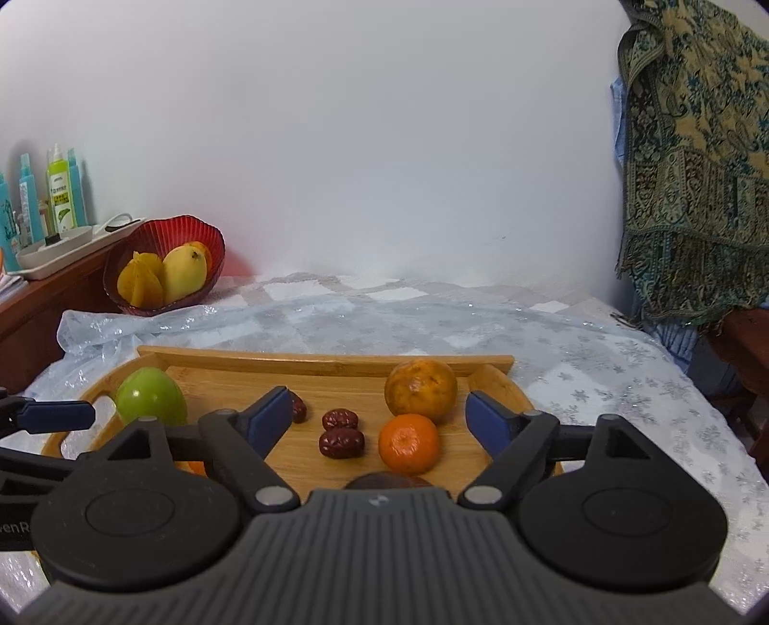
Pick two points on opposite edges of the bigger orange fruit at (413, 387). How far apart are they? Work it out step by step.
Physical size ≈ 5.0 cm
Endpoints: (385, 383), (456, 393)
Apparent size = √((456 − 385)² + (393 − 383)²) = 72 px
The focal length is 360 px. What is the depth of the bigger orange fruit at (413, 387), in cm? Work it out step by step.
Depth = focal length × physical size / apparent size = 360 × 5.0 / 72 = 25.0 cm
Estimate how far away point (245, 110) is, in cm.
52.2
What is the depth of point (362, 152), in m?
0.545
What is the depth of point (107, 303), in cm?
47.5
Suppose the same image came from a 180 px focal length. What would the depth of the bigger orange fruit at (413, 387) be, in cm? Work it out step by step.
Depth = focal length × physical size / apparent size = 180 × 5.0 / 72 = 12.5 cm
